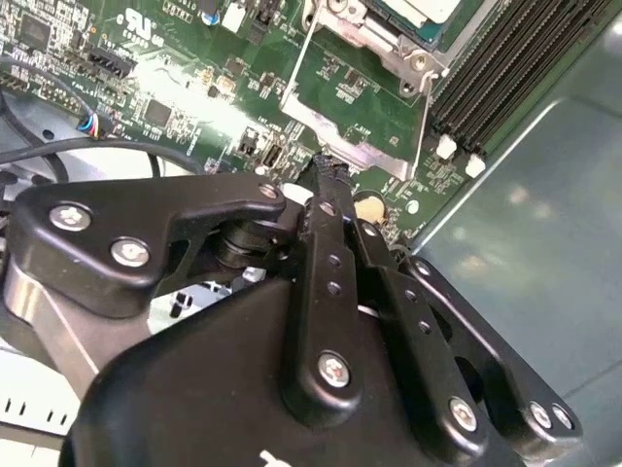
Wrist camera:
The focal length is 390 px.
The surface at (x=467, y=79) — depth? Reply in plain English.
From the viewpoint of this photo, the surface at (x=467, y=79) is 18.5 cm away.

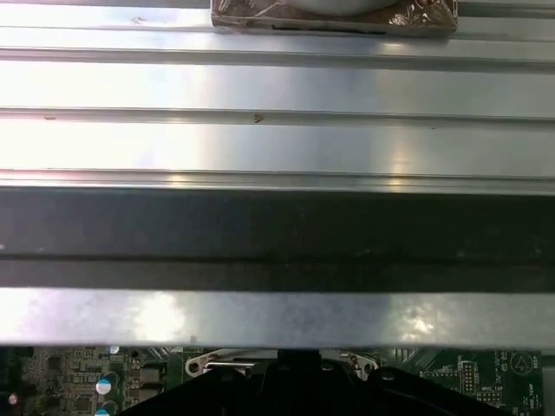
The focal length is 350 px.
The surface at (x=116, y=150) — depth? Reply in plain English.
From the viewpoint of this photo, the surface at (x=116, y=150) is 22.1 cm away.

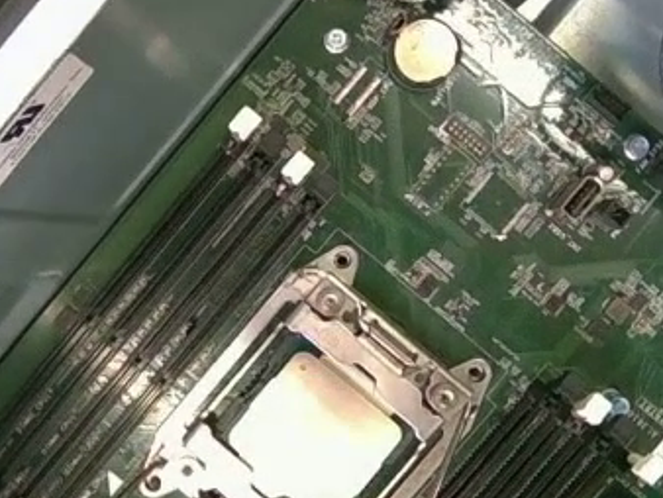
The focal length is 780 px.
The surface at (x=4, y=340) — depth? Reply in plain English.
From the viewpoint of this photo, the surface at (x=4, y=340) is 23.6 cm away.

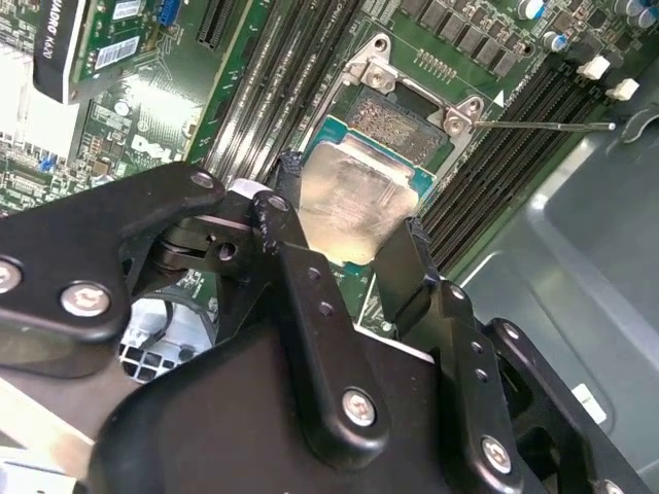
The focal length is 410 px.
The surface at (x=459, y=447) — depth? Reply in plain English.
From the viewpoint of this photo, the surface at (x=459, y=447) is 6.8 cm away.

